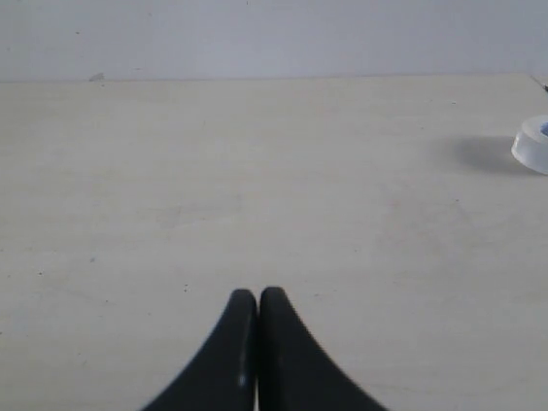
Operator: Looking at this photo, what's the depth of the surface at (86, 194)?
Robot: 0.441 metres
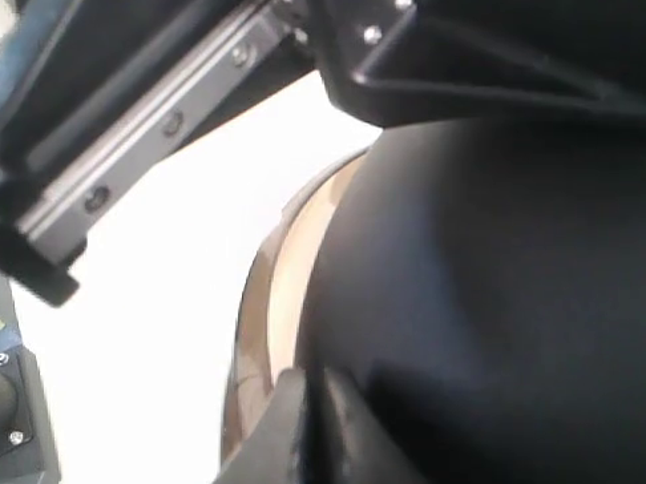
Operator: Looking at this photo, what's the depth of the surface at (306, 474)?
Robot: 0.091 metres
